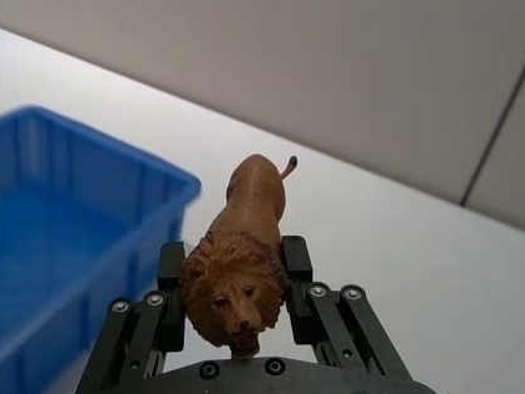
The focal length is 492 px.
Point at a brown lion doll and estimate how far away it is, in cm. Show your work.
Location: (237, 268)
Edge pixels: (193, 251), (280, 257)
Size in pixels = √((280 − 193)² + (257 − 251)²) = 87 px
Physical size ≈ 2.8 cm
Distance = focal length × physical size ÷ size in pixels = 492 × 2.8 ÷ 87 = 15.8 cm
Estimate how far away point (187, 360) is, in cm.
30.3
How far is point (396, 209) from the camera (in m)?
0.492
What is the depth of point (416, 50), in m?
0.488
